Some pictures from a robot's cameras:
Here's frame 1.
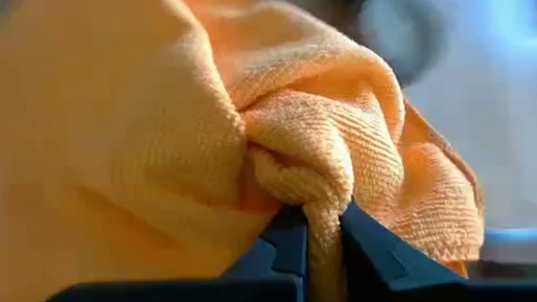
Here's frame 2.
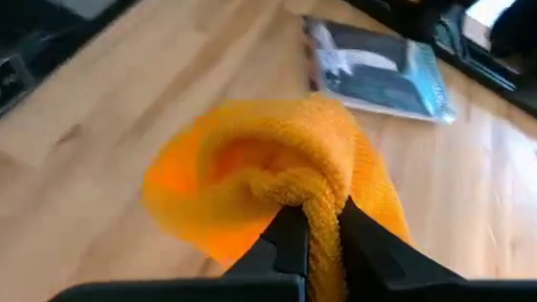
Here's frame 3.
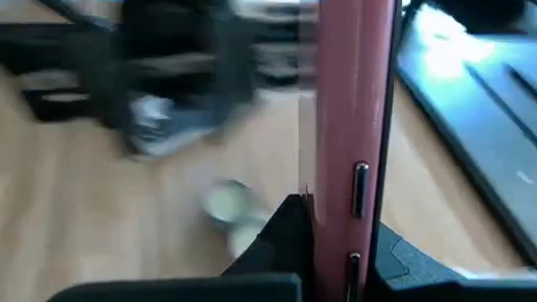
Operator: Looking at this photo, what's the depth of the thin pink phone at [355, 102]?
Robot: 5.9 centimetres
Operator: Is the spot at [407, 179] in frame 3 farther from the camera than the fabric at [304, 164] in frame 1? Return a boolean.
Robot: true
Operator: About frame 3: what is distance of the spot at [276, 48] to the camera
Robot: 23.0 centimetres
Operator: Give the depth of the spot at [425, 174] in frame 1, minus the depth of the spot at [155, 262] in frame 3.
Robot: -26.4 centimetres
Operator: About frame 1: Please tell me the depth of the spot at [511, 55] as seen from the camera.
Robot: 28.9 centimetres
